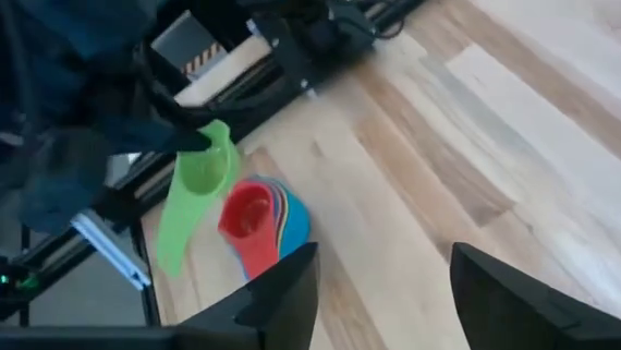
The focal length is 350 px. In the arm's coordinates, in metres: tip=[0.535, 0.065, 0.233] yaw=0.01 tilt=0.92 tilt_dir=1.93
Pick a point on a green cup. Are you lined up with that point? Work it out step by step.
Green cup: at (207, 169)
Where the gripper would land if it went straight down: (481, 339)
Gap right in the picture ~ -0.170 m
Gap up in the picture ~ 0.117 m
Picture right, in the arm's axes = (cos(yaw), sin(yaw)) = (cos(0.01), sin(0.01)) = (1.000, 0.010)
Picture up, in the arm's axes = (-sin(yaw), cos(yaw)) = (-0.010, 1.000)
Move = gap right * picture right + gap up * picture up = -0.170 * (1.000, 0.010) + 0.117 * (-0.010, 1.000) = (-0.171, 0.115) m
New position = tip + move = (0.535, 0.065) + (-0.171, 0.115) = (0.364, 0.180) m
Distance to move = sqrt((-0.171)**2 + 0.115**2) = 0.206 m
Lined up (within 0.02 m)? 0.206 >= 0.02, so no
